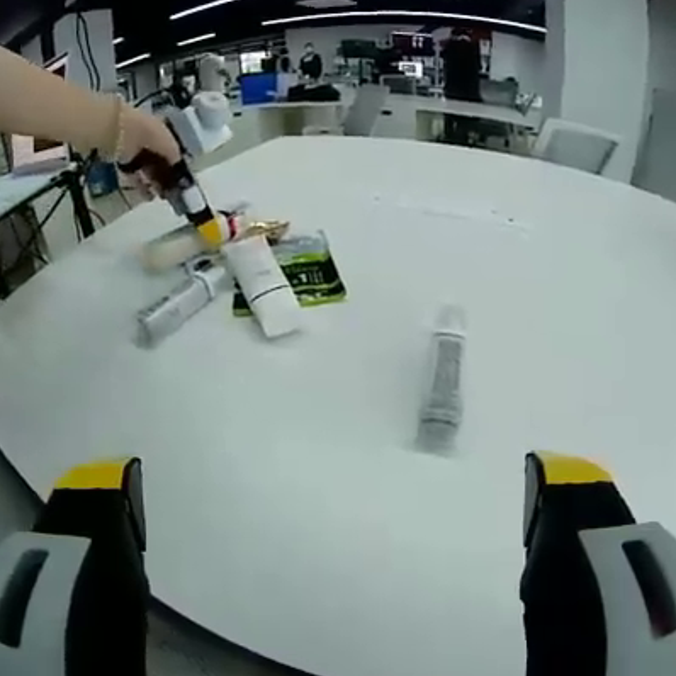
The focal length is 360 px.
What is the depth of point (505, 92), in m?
3.125
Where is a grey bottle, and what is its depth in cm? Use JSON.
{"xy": [439, 377], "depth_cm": 24.1}
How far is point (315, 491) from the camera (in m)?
0.205
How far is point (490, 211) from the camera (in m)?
0.555
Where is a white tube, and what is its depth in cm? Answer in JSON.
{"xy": [265, 292], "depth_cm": 33.2}
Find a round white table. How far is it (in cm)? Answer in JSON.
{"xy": [608, 316], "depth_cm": 32.3}
